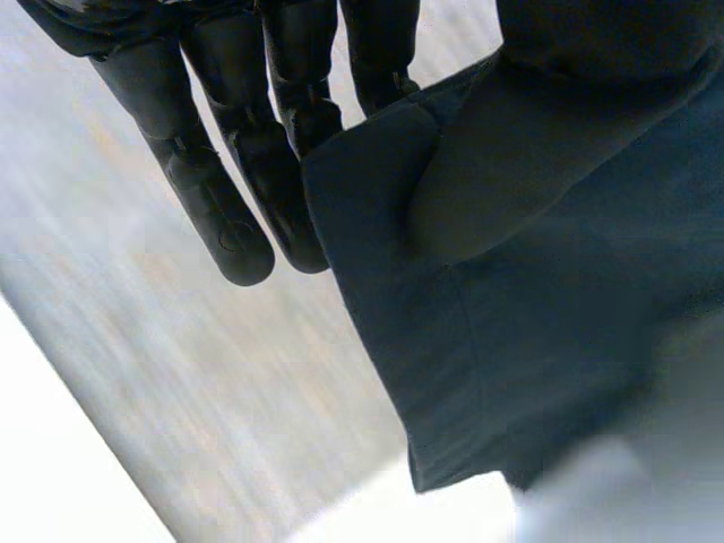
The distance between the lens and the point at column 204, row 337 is 59 centimetres.
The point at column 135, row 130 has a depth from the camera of 59 centimetres.
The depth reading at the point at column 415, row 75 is 62 centimetres.
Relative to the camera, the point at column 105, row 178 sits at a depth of 59 centimetres.
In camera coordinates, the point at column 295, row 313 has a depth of 60 centimetres.
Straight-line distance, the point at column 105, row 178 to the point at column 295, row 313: 31 centimetres.
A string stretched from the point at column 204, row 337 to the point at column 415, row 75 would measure 46 centimetres.
